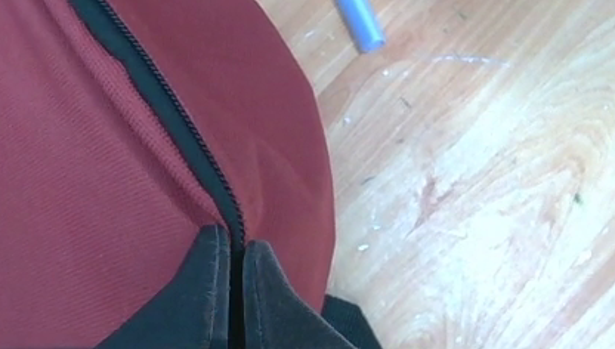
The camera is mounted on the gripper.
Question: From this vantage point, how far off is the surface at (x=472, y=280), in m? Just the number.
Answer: 0.288

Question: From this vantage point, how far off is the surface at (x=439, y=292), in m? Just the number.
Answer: 0.287

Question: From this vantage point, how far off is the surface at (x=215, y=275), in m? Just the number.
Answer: 0.111

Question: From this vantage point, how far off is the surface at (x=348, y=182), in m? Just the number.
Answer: 0.294

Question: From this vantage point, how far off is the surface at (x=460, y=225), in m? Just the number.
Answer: 0.293

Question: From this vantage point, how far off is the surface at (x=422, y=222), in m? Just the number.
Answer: 0.292

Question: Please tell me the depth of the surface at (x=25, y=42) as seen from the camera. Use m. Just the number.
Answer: 0.209

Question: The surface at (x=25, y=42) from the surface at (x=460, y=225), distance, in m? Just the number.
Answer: 0.196

